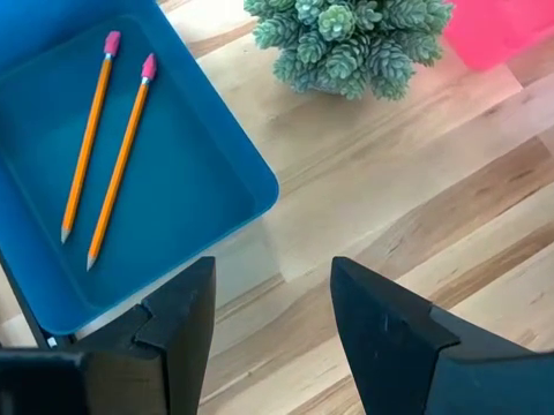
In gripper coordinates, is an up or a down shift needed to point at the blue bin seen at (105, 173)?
down
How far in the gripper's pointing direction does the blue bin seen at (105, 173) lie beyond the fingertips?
22.3cm
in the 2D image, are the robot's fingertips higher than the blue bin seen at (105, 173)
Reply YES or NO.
NO
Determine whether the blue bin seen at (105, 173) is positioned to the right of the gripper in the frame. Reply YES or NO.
NO
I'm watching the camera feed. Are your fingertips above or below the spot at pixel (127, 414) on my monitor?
above
